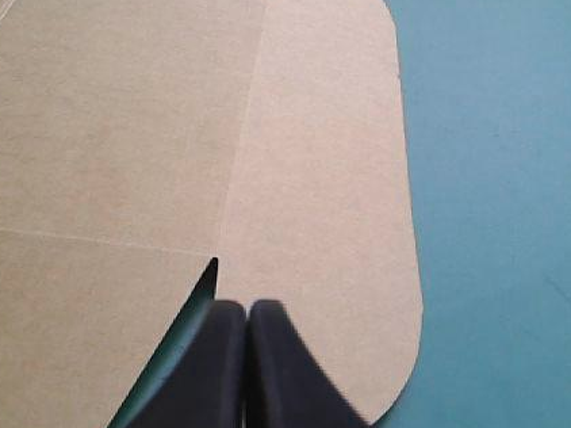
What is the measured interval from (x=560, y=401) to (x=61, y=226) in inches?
9.62

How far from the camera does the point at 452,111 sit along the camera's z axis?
0.45 m

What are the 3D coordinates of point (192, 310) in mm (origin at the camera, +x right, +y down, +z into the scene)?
(-43, 45, 310)

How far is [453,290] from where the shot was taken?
34.4cm

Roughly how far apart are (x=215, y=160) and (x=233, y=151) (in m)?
0.01

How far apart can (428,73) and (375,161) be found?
0.12 m

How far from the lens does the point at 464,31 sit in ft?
1.75

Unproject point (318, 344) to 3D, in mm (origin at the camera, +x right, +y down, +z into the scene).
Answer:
(15, 59, 307)

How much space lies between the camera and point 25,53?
424 millimetres

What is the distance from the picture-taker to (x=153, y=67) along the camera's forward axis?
1.435 ft

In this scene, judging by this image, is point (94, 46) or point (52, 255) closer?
point (52, 255)

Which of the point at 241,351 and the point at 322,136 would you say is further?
the point at 322,136

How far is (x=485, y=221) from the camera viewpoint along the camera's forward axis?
38.4cm

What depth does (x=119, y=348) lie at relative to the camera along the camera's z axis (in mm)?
288

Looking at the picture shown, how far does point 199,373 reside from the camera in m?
0.09

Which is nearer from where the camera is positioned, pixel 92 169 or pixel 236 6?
pixel 92 169

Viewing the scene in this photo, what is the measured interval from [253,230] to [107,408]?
0.12 metres

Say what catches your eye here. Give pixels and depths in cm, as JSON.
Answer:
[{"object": "notch", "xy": [210, 271], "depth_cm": 32.6}]
